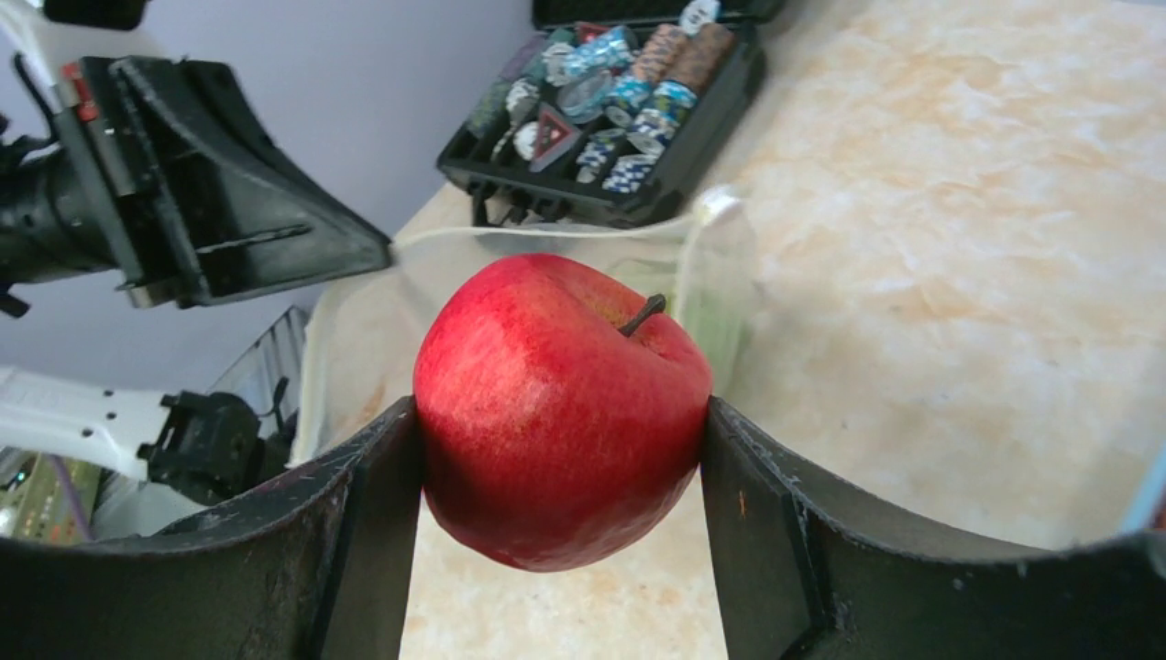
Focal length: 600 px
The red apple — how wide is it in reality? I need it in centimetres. 6.6 centimetres.
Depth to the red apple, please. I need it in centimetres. 11.8 centimetres.
